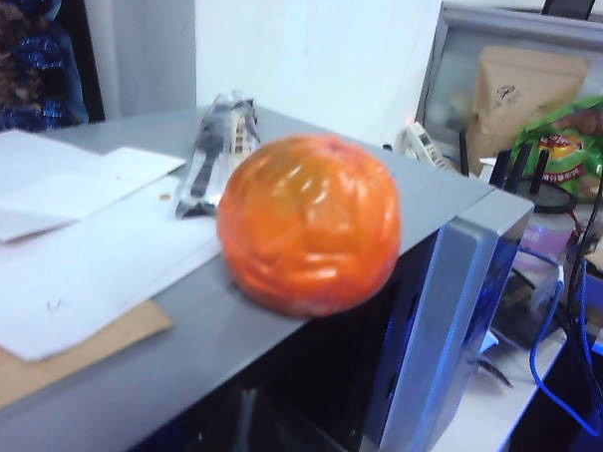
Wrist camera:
whats the distance to the orange from the gripper fingers
A. 8 cm B. 11 cm
Answer: A
Sideways distance, fingertips to the wrapped packet?
A. 5 cm right B. 5 cm left
Answer: B
how far forward must the claw go to be level with the wrapped packet
A. 11 cm B. 25 cm C. 17 cm D. 38 cm
Answer: B
